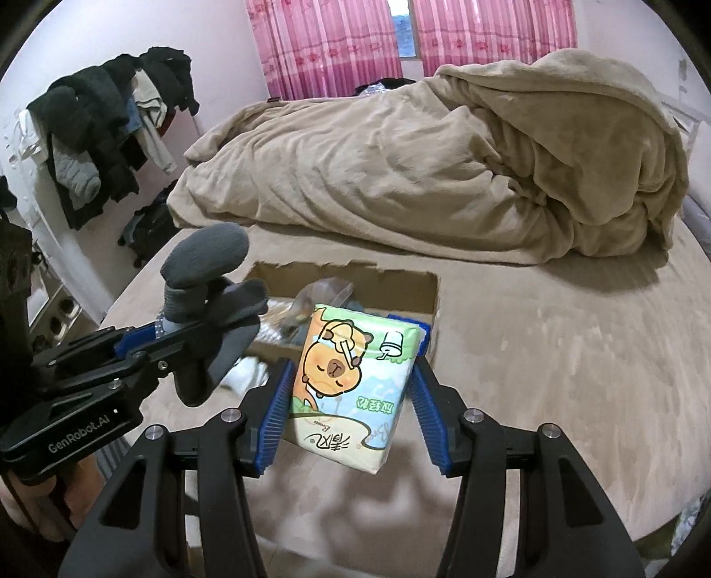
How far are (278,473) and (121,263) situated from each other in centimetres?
180.0

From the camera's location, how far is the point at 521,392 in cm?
24.9

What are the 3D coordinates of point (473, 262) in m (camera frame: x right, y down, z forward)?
(0.196, -0.047, 0.411)

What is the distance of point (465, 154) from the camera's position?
13.09 inches

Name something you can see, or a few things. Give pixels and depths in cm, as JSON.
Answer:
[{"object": "tissue pack", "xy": [351, 378], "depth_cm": 10.1}]

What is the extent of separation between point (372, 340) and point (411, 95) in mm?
611

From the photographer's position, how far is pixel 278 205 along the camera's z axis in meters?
0.50

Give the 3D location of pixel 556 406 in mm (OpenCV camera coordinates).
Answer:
(231, 129, 225)

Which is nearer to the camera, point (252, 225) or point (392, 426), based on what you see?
point (392, 426)

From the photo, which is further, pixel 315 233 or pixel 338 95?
pixel 338 95

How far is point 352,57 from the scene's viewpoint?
72.25 inches

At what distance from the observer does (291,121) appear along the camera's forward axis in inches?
22.72

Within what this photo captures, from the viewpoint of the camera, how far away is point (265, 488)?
226 millimetres

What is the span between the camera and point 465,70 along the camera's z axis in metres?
0.31

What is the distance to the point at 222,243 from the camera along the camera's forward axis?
0.12 meters

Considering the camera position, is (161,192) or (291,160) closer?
(291,160)

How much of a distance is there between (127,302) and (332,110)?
693 millimetres

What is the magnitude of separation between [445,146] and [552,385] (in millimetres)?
348
